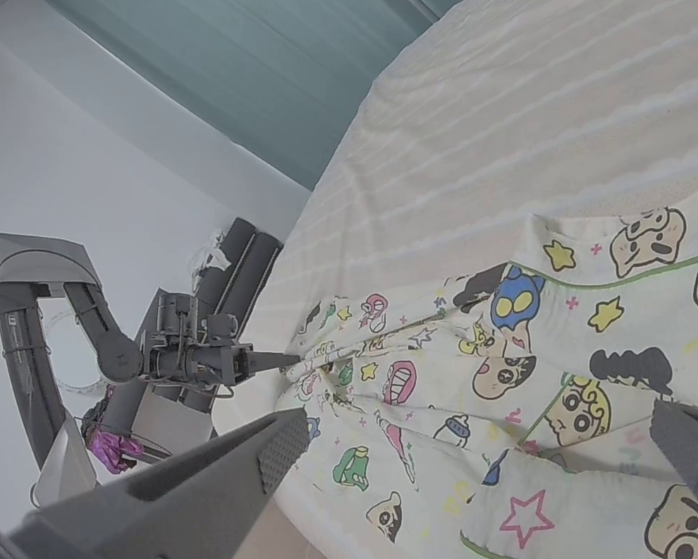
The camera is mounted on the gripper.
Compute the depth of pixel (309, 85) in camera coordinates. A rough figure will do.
roughly 187 cm
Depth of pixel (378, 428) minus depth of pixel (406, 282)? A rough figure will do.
roughly -12 cm
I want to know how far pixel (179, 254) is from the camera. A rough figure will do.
roughly 240 cm
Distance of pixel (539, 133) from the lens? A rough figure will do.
roughly 31 cm
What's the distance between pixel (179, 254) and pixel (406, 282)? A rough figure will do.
roughly 232 cm
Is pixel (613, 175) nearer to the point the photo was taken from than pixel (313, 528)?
yep
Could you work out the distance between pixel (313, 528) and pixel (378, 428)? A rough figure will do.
roughly 18 cm
